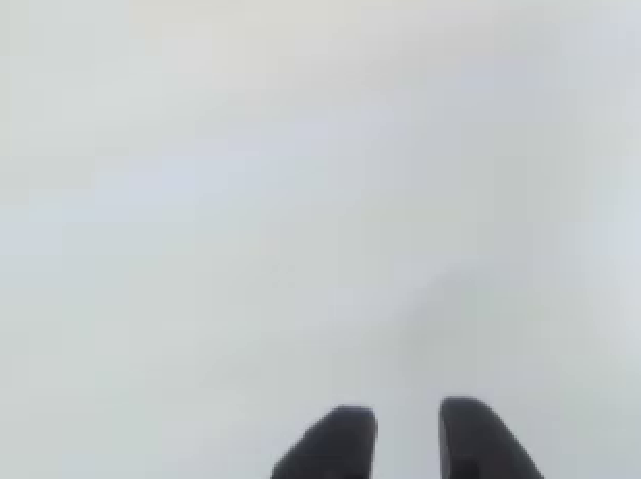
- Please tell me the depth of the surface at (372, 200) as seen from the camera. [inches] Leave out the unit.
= 7
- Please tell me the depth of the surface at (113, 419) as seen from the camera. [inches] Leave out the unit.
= 7
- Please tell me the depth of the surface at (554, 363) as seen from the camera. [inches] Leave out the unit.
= 6
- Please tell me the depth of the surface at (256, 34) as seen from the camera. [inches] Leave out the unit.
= 8
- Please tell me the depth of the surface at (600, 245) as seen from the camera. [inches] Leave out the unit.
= 6
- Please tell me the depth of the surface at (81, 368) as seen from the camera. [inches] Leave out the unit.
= 7
